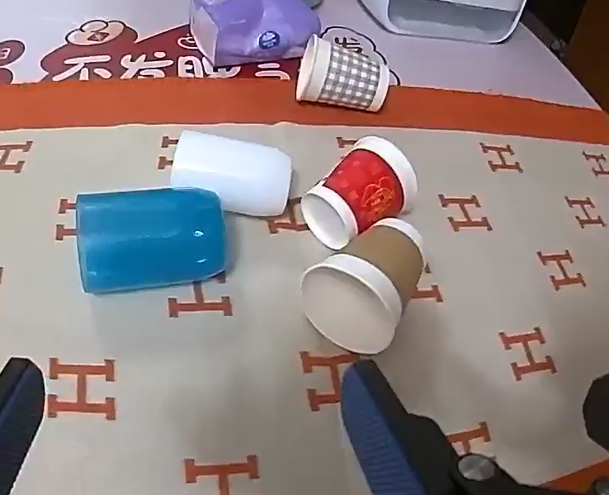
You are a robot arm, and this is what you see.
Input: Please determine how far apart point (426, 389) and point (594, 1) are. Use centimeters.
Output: About 250.7 centimeters apart.
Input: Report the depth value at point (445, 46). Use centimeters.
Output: I'd say 71.8 centimeters.
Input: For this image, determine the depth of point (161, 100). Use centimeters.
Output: Somewhere near 51.4 centimeters.
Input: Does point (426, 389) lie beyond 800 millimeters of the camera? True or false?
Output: False.
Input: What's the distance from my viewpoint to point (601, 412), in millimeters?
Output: That's 110 millimeters.
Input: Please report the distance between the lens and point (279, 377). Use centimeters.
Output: It's roughly 35.4 centimeters from the lens.
